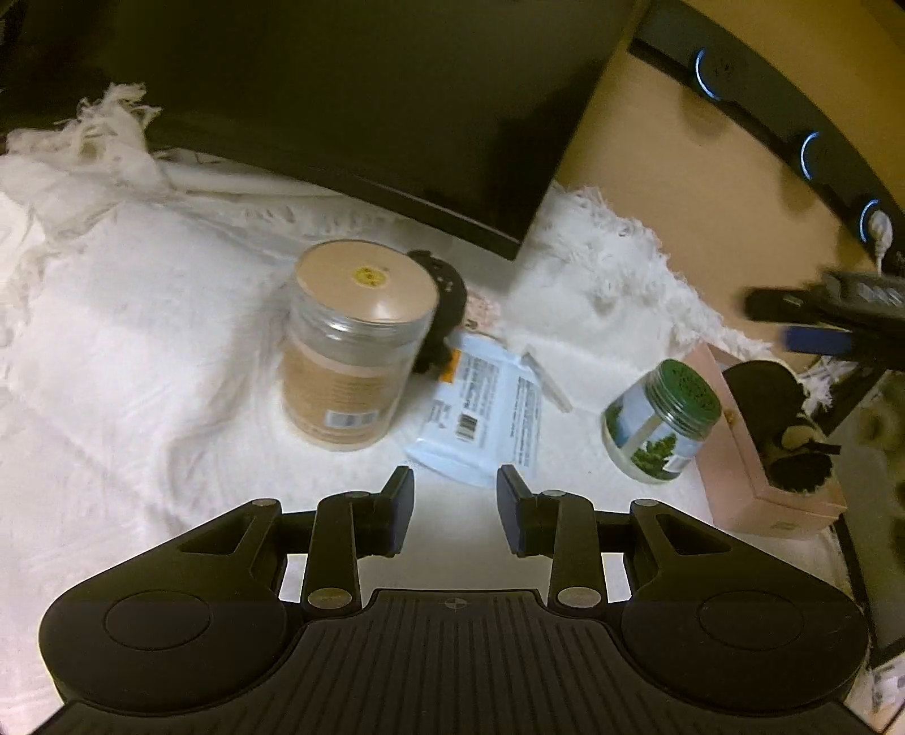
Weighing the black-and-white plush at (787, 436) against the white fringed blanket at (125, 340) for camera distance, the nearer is the white fringed blanket.
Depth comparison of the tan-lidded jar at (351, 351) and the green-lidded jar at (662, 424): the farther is the green-lidded jar.
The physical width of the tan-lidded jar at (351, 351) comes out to 6.8 centimeters.
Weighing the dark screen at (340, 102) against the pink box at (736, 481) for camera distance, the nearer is the dark screen.
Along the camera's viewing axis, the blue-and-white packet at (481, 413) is 29.7 centimeters out.
